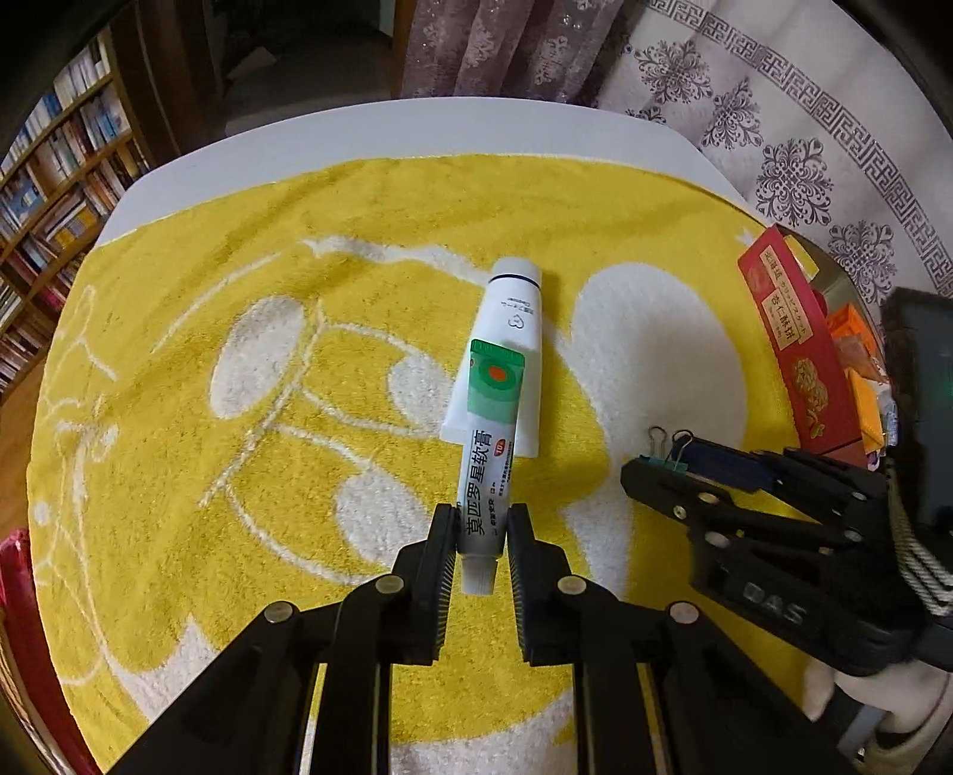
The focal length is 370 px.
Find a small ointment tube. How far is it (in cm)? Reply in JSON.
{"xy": [494, 386], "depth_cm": 13.7}
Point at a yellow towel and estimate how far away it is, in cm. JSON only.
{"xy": [253, 364], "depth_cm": 16.4}
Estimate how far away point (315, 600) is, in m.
0.13
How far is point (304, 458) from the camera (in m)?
0.15
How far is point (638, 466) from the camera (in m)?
0.15
